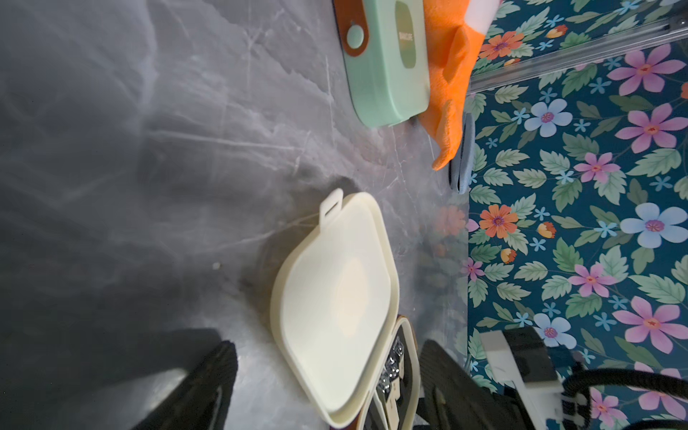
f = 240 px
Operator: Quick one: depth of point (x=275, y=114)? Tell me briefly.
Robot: The estimated depth of point (x=275, y=114) from the camera is 114 mm.
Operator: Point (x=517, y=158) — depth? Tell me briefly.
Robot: In this image, the depth of point (x=517, y=158) is roughly 652 mm.
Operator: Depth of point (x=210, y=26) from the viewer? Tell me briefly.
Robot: In this image, the depth of point (x=210, y=26) is roughly 90 mm.
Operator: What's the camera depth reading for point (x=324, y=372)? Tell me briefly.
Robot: Seen from the camera, point (x=324, y=372) lies at a depth of 135 mm.
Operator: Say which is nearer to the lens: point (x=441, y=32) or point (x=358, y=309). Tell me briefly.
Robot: Comparing how far point (x=441, y=32) and point (x=358, y=309) are from the camera, the nearer is point (x=358, y=309).
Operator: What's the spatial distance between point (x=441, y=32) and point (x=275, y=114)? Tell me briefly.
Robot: Between point (x=441, y=32) and point (x=275, y=114), the distance is 198 mm.
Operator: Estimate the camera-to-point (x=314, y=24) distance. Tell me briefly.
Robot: Point (x=314, y=24) sits 136 mm from the camera.
